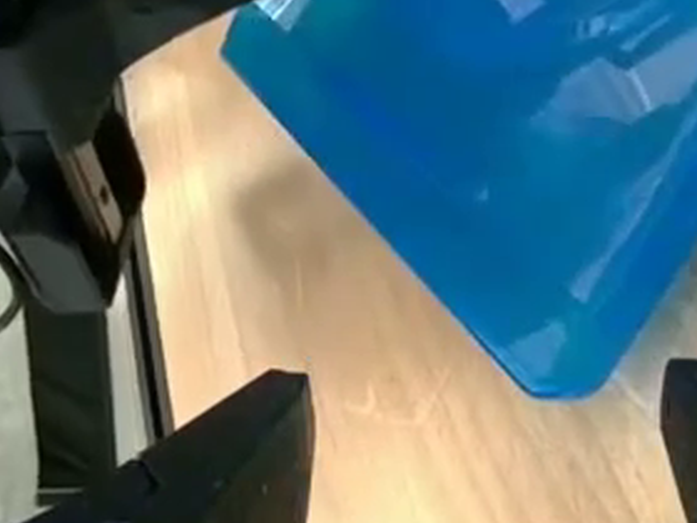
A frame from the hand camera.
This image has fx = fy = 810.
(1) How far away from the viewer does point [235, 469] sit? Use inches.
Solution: 2.9 in
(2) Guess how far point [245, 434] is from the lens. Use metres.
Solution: 0.081 m
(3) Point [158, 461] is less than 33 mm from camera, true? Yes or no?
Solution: No
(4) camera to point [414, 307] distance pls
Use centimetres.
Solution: 17.4 cm
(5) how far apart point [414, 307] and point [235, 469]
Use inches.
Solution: 4.1 in
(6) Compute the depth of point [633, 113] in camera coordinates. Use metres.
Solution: 0.126 m
